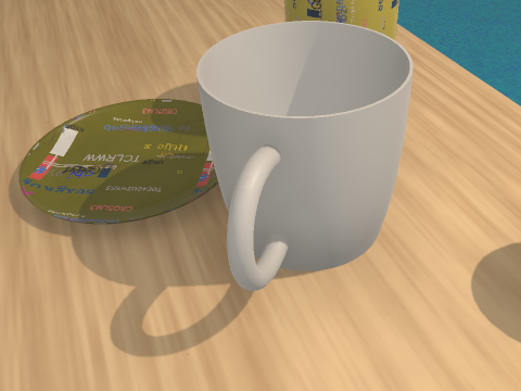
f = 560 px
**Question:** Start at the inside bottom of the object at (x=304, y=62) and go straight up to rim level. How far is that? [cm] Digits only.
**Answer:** 8.7

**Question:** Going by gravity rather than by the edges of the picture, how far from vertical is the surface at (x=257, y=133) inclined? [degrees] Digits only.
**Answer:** 0

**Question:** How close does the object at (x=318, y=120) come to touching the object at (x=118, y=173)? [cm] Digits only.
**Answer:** 1.2

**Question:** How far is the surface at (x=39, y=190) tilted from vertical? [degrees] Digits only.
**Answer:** 69

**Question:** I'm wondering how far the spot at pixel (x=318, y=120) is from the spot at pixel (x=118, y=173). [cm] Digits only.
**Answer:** 17.3

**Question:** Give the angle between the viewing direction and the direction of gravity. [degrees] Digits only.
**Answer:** 51

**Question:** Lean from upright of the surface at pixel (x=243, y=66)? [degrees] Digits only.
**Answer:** 1

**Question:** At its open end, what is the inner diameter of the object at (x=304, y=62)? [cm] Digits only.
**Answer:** 9.2

